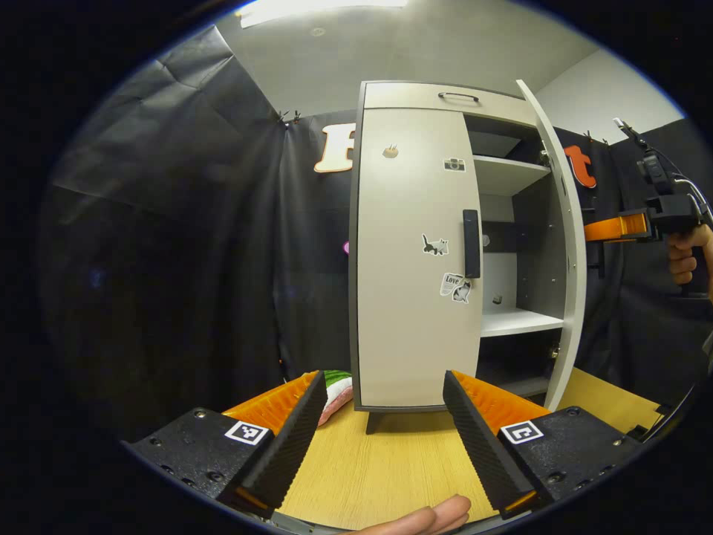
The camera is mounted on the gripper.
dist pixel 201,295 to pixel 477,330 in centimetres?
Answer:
About 70.7 centimeters
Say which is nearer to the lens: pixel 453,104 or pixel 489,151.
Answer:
Pixel 453,104
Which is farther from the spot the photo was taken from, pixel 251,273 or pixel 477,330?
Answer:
Pixel 251,273
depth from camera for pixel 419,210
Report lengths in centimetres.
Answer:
About 45.0 centimeters
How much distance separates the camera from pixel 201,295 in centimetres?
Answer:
About 56.7 centimeters
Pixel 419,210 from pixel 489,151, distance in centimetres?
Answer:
About 51.9 centimeters
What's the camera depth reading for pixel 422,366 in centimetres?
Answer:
About 44.4 centimeters
